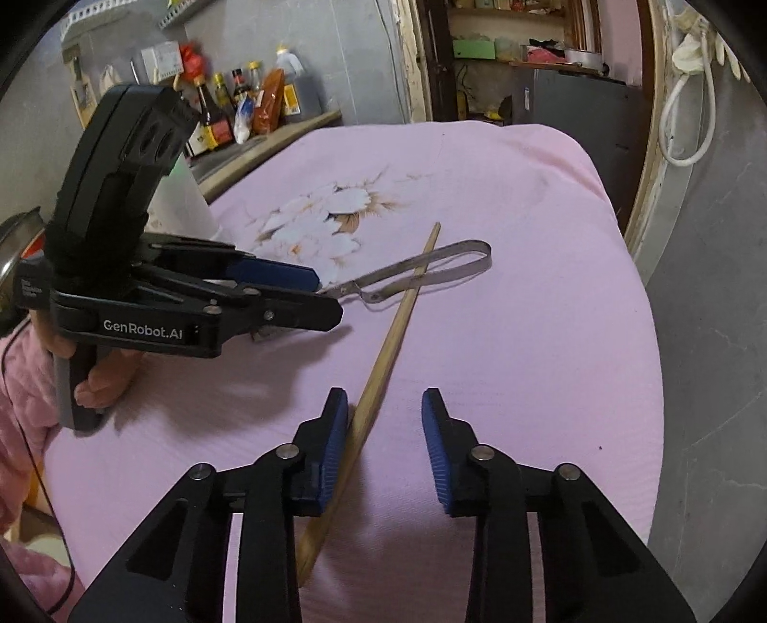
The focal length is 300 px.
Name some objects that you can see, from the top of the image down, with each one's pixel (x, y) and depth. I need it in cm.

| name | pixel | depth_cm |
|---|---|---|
| white plastic container | [301, 100] | 61.5 |
| wooden chopstick | [310, 543] | 8.3 |

